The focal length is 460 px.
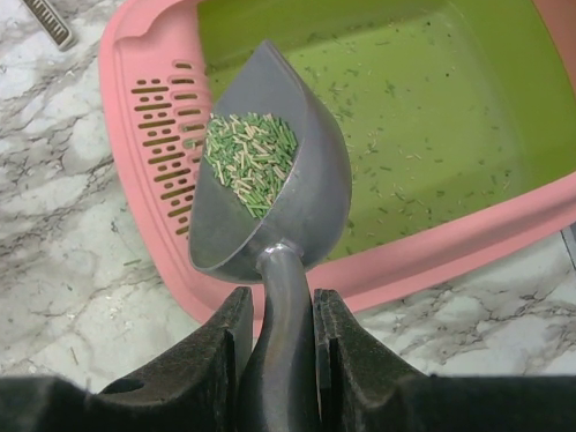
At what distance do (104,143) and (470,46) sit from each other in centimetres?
35.9

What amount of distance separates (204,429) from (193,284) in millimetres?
239

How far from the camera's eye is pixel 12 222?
0.393 m

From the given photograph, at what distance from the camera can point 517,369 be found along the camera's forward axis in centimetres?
39.4

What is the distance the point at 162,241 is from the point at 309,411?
233mm

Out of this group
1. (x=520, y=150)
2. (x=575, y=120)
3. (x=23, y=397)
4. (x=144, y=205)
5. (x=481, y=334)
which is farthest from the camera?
(x=520, y=150)

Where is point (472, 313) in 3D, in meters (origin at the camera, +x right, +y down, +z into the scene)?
(0.168, 0.088, 0.401)

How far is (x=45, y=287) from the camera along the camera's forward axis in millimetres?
383

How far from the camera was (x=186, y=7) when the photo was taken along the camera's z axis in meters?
0.335

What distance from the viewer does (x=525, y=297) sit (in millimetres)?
408

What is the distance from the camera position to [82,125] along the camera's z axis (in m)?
0.415

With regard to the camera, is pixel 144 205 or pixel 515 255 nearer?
pixel 144 205

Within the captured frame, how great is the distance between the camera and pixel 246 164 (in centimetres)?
21.5

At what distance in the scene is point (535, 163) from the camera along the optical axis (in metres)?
0.412

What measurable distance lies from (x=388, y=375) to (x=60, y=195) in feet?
1.282

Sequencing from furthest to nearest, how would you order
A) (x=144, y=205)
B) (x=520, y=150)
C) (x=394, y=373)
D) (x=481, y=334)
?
(x=520, y=150)
(x=481, y=334)
(x=144, y=205)
(x=394, y=373)

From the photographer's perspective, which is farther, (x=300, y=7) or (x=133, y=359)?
(x=300, y=7)

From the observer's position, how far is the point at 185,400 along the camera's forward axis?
0.061m

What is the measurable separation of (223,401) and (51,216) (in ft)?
1.199

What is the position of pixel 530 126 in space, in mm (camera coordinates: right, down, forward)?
(224, -83, 413)

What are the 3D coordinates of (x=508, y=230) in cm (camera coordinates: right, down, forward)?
(14.6, 0.9, 29.3)

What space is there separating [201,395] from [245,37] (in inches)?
15.69

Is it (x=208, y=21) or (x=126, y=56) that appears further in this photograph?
(x=208, y=21)
